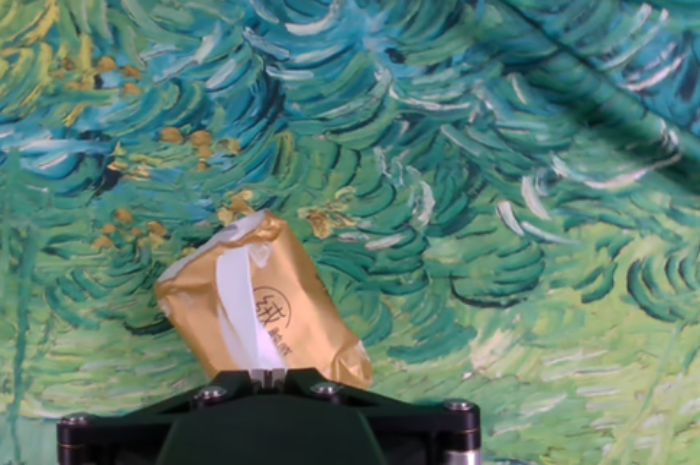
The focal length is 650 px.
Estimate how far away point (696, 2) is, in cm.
47.5
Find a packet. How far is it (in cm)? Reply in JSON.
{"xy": [243, 298], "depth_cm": 36.3}
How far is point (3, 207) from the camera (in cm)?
45.1
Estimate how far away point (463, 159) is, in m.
0.468
